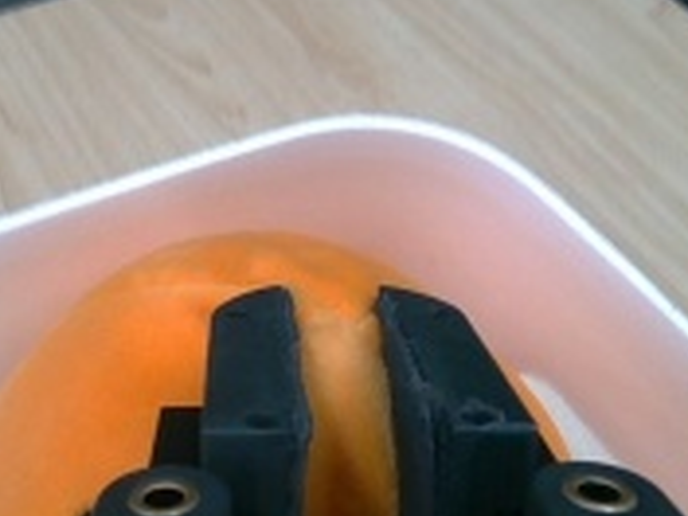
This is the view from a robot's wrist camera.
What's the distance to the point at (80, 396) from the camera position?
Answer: 0.114 m.
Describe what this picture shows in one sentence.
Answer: A black two-jawed gripper reaches over a large, rounded orange object inside a whitish container with a pinkish tint, which stands on a light wood-grain surface.
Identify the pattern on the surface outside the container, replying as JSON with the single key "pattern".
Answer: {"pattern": "wood grain"}
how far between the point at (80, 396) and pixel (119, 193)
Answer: 0.045 m.
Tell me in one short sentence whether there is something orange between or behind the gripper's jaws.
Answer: Yes, there is something orange there.
